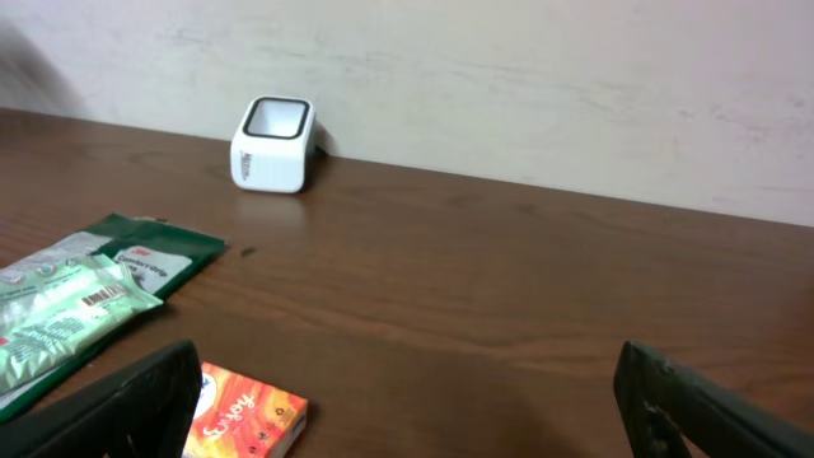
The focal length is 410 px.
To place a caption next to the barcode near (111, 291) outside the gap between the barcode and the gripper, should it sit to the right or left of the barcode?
Left

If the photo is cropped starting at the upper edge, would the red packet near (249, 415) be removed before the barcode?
No

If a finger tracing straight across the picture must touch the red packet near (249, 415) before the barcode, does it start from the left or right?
Right

